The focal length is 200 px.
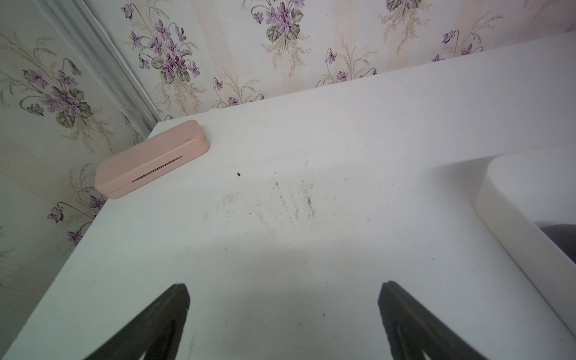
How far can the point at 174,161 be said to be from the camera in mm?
309

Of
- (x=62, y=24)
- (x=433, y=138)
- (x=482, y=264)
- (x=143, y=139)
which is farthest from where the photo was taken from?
(x=143, y=139)

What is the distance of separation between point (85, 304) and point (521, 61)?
655 mm

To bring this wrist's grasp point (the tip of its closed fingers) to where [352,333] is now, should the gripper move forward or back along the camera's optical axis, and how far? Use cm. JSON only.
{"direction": "forward", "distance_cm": 4.9}

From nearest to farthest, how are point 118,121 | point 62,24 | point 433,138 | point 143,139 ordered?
point 433,138
point 62,24
point 118,121
point 143,139

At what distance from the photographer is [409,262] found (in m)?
0.166

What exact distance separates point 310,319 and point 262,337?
38mm

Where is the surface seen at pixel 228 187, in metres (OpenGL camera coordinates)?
(-0.076, -0.012, -0.268)

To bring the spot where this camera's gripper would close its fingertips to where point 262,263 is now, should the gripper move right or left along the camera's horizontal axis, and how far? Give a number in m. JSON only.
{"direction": "left", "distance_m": 0.022}

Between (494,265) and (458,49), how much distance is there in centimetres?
40.5

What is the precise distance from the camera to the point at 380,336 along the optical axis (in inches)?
5.52

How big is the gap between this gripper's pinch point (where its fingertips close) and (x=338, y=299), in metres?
0.087

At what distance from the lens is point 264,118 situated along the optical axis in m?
0.365

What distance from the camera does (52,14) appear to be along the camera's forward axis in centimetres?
28.7

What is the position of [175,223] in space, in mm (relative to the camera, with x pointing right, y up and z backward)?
(-134, -53, -246)

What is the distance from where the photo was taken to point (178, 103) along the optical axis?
1.447ft

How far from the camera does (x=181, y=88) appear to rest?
1.380 feet

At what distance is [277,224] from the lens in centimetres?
21.6

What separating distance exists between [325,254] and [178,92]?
1.403 feet

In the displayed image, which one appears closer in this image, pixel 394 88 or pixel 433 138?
pixel 433 138

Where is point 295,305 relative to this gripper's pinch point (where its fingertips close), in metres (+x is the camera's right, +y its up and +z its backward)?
(0.008, -0.046, -0.068)

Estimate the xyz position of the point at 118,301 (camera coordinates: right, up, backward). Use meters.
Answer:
(-0.163, -0.114, -0.196)

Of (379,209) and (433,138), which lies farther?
(433,138)

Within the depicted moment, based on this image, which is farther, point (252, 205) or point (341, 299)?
point (252, 205)

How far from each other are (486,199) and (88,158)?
20.08 inches

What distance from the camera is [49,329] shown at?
193 mm

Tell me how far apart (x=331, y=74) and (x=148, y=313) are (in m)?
0.433
